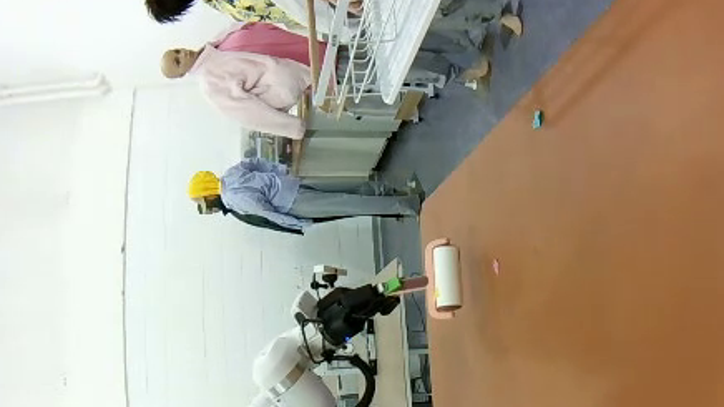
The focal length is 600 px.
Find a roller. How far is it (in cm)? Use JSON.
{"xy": [442, 253], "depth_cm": 99.7}
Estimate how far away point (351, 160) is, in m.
4.335
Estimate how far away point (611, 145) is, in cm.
62.0
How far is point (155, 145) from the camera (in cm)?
381.3
